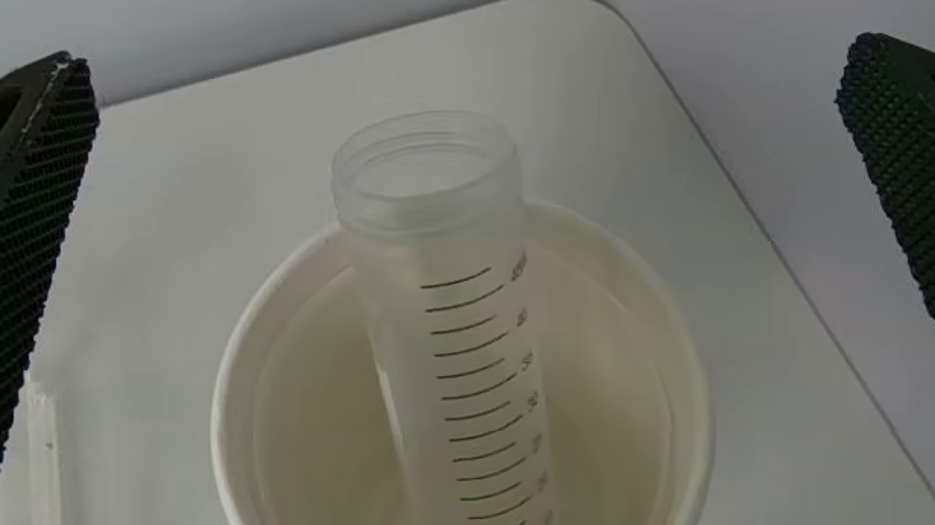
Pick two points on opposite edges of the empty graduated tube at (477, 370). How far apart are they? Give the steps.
True span ≈ 2.7 cm
Edges: (382, 389), (537, 359)
Span in pixels = √((537 - 382)² + (389 - 359)²) = 158 px
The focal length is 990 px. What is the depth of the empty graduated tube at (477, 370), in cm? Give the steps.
Distance from the camera = focal length × true span / span in pixels = 990 × 2.7 / 158 = 16.9 cm
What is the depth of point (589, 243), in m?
0.168
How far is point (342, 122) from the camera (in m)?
0.311
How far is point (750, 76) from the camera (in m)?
0.249
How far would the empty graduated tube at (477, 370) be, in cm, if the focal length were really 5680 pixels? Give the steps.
Distance from the camera = focal length × true span / span in pixels = 5680 × 2.7 / 158 = 97.1 cm
